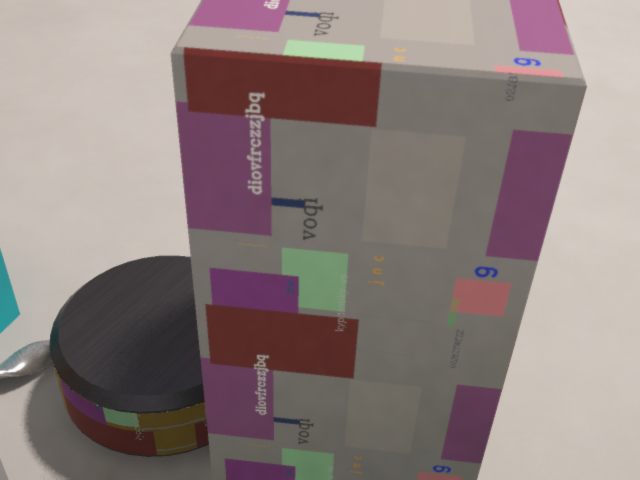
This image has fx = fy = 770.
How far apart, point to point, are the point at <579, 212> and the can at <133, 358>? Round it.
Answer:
Somewhere around 26 cm.
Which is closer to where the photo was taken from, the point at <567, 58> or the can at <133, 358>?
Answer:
Going with the point at <567, 58>.
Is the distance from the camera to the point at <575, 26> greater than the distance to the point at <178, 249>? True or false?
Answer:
true
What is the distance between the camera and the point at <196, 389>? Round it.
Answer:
Estimated at 28 cm.
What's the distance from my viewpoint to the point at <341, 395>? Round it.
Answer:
Roughly 16 cm.
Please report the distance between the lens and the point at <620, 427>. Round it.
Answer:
I'd estimate 31 cm.
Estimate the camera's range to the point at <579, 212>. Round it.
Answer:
The point at <579, 212> sits about 43 cm away.
